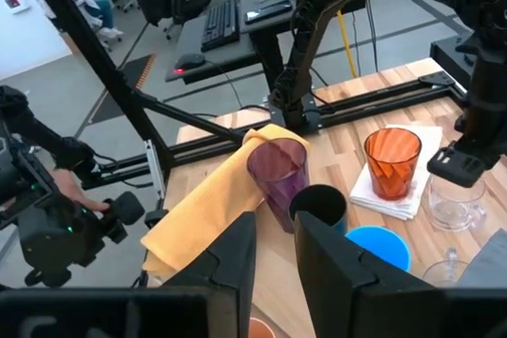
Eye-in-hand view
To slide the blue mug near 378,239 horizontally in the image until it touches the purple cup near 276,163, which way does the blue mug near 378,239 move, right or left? left
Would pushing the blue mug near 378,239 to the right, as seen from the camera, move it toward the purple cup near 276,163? no
